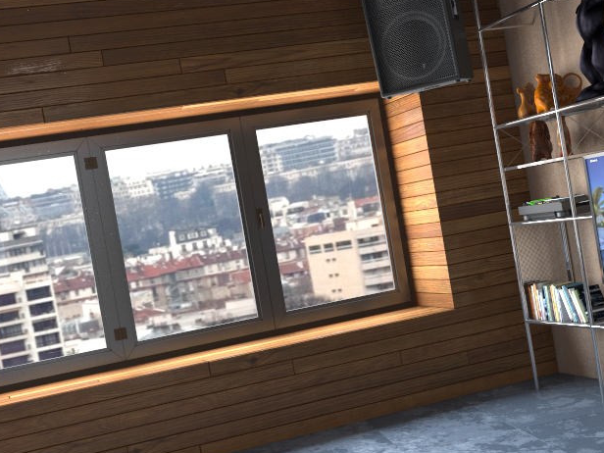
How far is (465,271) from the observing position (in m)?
5.41

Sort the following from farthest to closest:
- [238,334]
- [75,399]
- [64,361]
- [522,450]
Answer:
[238,334]
[64,361]
[75,399]
[522,450]

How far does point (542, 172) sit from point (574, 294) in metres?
0.93

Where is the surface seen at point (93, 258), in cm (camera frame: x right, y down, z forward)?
(-123, 19, 504)

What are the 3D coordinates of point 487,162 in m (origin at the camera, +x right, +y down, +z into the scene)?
(1.14, -0.39, 5.51)

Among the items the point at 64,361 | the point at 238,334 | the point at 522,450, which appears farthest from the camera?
the point at 238,334

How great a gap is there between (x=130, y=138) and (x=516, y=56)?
242cm

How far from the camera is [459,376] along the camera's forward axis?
536 cm

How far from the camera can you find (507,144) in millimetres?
5562

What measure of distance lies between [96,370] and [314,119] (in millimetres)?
2081

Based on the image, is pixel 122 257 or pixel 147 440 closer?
pixel 147 440

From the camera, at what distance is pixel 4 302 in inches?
191

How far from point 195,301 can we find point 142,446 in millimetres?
995

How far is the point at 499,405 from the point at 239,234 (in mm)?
1820

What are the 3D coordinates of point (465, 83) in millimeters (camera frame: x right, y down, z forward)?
(994, -873, 5475)

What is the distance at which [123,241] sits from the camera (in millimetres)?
5119

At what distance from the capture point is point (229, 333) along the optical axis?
5312 mm

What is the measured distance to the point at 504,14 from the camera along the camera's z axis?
556 cm

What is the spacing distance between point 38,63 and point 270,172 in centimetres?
161

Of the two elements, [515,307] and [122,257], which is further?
[515,307]

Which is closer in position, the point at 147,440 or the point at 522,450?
the point at 522,450

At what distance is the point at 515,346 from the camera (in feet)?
18.1

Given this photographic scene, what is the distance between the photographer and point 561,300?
4965 mm
